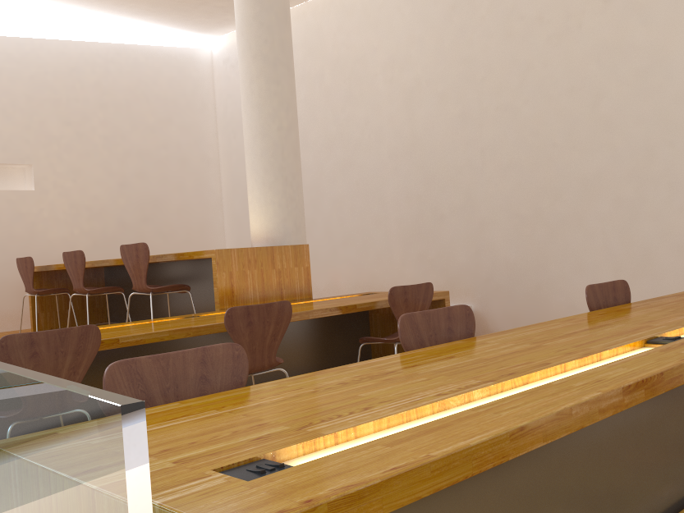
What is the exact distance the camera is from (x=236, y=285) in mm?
4621

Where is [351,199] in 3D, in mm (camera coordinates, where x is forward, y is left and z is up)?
(7254, -99, 565)

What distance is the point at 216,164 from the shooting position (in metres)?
8.88

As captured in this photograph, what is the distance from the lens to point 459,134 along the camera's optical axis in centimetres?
623

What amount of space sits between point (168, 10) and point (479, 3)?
136 inches

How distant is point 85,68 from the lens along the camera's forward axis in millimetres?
7821

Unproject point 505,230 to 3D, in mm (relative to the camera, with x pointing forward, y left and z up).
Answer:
(5949, -1341, 216)

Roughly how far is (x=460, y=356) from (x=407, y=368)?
0.20 meters

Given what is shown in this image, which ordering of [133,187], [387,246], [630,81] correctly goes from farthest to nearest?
1. [133,187]
2. [387,246]
3. [630,81]

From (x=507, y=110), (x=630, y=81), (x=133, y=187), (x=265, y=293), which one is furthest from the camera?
(x=133, y=187)

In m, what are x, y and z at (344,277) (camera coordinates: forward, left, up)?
(7.40, -0.03, -0.21)

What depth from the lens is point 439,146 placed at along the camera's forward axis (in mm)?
6401

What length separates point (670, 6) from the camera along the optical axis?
4.88 metres

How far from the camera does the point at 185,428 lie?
1.33 metres

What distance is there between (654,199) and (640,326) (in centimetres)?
306

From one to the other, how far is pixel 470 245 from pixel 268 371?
123 inches

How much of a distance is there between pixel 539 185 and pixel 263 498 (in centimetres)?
513

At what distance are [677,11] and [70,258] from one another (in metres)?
4.68

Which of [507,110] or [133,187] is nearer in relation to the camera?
[507,110]

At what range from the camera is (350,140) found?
7.22 meters

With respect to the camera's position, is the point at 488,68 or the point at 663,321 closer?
the point at 663,321

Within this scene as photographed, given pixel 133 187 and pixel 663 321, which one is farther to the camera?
pixel 133 187

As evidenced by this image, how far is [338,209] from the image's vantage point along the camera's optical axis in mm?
7403
